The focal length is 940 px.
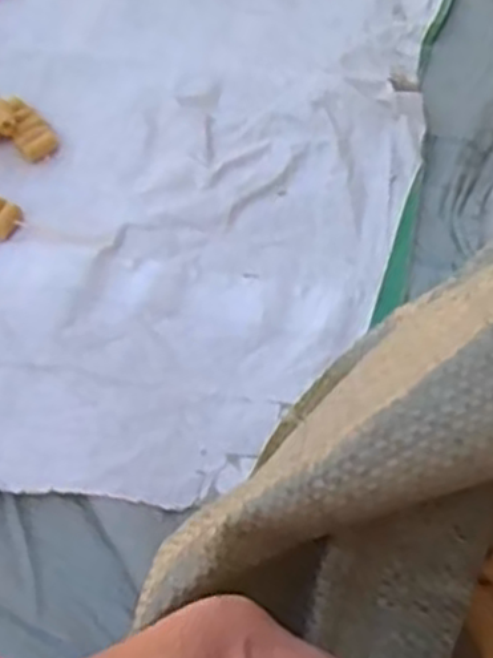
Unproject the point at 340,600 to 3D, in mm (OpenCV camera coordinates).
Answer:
(32, 92, 326)

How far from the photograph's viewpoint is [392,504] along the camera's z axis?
0.282 meters

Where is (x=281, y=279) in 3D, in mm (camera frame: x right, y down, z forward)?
(36, -52, 977)

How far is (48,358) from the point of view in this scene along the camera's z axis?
91.0 cm

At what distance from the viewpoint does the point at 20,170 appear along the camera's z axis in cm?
105.8

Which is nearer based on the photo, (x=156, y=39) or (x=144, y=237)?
(x=144, y=237)

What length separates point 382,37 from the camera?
115.6cm

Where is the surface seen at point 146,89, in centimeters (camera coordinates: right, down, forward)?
(-11.8, -28.3, 110.2)

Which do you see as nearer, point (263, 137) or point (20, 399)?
point (20, 399)

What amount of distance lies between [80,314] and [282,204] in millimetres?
249

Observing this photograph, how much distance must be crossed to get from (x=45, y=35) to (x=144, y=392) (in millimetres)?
549

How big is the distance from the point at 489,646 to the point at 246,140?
0.754 m

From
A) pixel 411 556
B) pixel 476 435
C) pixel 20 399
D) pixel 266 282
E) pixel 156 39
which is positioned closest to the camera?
pixel 476 435

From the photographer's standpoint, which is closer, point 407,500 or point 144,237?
point 407,500

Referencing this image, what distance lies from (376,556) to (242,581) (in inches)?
2.39

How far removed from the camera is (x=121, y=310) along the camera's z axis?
0.939 metres

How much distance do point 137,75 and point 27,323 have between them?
1.193ft

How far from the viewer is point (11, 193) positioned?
104.3 centimetres

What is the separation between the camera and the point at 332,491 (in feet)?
0.921

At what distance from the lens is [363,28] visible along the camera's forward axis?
117.2cm

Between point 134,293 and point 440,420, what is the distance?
0.698m

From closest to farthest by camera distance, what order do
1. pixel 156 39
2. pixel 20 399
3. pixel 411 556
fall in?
1. pixel 411 556
2. pixel 20 399
3. pixel 156 39

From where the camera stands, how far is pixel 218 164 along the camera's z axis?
3.390ft
